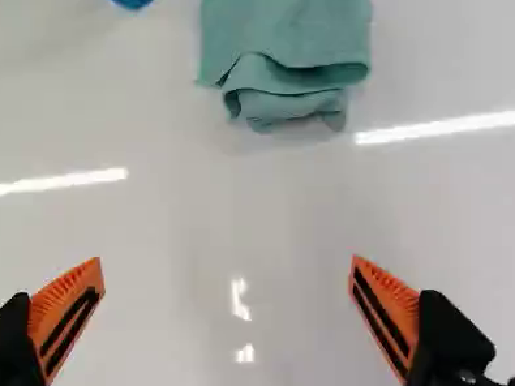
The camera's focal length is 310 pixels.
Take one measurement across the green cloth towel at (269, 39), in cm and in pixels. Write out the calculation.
Physical size ~ 18.4 cm
Edge pixels: (202, 37), (368, 43)
Size in the image = sqrt((368 - 202)**2 + (43 - 37)**2) = 166 px
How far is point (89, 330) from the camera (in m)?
0.313
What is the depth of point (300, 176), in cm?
32.2
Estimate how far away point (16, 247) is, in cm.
35.4
